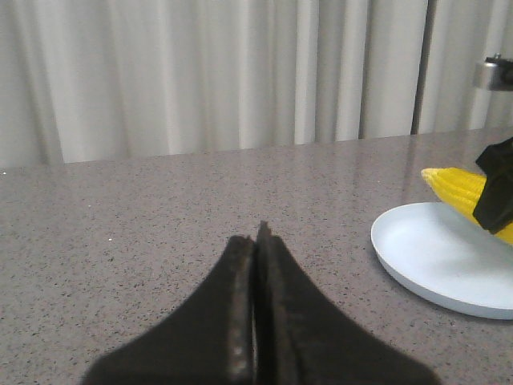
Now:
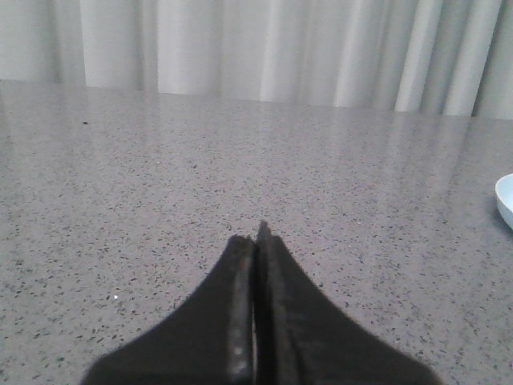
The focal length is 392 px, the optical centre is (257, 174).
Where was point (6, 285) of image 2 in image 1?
out of view
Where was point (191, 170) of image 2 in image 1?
[108, 264]
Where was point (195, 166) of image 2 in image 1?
[111, 258]
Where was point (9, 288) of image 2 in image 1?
out of view
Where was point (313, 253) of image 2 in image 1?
hidden
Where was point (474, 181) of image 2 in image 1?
[359, 220]
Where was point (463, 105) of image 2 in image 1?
[350, 131]
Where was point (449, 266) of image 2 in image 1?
hidden
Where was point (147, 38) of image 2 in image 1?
[43, 111]
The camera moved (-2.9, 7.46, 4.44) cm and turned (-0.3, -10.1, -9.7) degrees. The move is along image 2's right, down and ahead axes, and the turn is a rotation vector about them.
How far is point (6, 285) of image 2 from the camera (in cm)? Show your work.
In image 1: out of view, so can't triangulate
Estimated depth ≈ 22.3 cm
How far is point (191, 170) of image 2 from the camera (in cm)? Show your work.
In image 1: (108, 264)
Lens distortion: small
With the camera's turn undone = (108, 264) rotated by (0.3, 10.1, 9.7) degrees = (171, 238)
Shift in y = 238 - 170 = 68 px
Pixels from centre = 238 - 174 = 64 px
Depth = (focal length · move down - pixels from centre · move ahead) / shift = (392 · 7.46 - 64 · 4.44) / 68 = (2924.32 - 284.16) / 68 = 2640.16 / 68 = 38.8 cm
